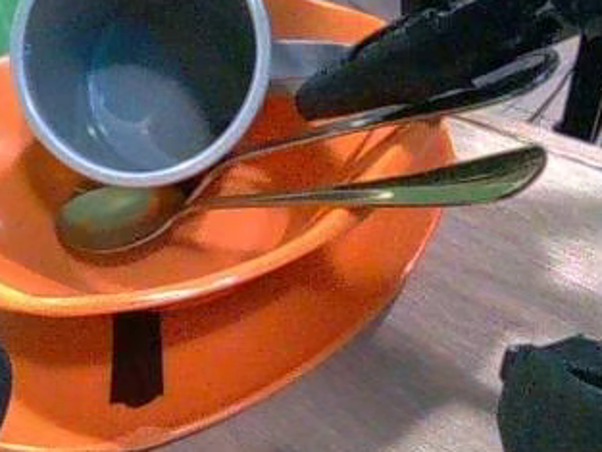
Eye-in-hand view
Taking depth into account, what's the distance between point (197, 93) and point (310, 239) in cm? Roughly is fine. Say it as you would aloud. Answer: nine centimetres
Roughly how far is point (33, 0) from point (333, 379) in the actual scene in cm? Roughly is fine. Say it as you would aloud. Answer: fifteen centimetres
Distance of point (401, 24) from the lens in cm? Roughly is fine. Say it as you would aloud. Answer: twenty-three centimetres
